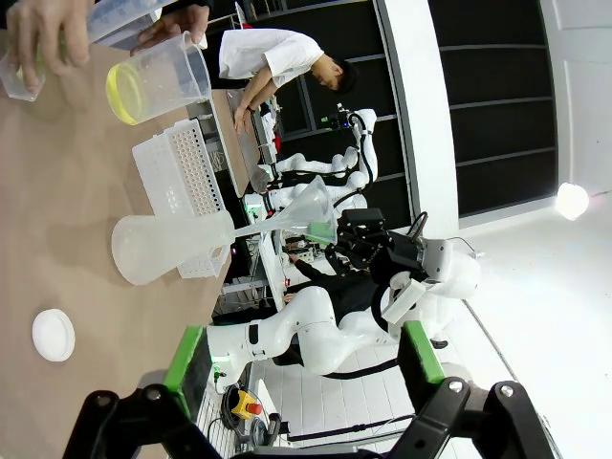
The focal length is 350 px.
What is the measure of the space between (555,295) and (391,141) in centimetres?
299.0

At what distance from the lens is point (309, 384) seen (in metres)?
3.22

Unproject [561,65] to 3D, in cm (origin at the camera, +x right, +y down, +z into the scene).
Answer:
(402.5, -266.2, 384.9)

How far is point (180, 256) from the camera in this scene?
44.0cm

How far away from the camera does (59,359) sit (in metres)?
0.27

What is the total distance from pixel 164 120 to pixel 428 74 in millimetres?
4227

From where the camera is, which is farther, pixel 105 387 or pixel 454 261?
pixel 454 261

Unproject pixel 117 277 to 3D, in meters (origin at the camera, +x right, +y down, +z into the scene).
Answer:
(-0.258, 0.058, 0.426)

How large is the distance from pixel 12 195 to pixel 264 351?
75.3 centimetres

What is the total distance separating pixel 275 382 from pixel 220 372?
2.65m

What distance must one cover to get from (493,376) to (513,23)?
15.591 feet

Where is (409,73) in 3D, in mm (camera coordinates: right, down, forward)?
(1346, -2079, 3960)

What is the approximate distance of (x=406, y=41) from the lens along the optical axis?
12.391 ft

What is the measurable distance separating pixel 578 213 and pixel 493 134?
2.50 metres

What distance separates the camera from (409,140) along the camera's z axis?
443.8 centimetres

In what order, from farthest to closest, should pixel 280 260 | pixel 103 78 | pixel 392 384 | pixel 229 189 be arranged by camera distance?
pixel 392 384, pixel 280 260, pixel 229 189, pixel 103 78

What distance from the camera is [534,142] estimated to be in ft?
15.01

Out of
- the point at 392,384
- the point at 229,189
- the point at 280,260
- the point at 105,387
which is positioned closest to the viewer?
the point at 105,387

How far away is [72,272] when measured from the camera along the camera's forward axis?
1.091 feet

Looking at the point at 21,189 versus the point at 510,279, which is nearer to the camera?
the point at 21,189

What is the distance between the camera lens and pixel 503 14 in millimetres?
3698

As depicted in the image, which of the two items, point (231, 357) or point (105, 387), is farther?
point (231, 357)

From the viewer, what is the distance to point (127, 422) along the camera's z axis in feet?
0.28
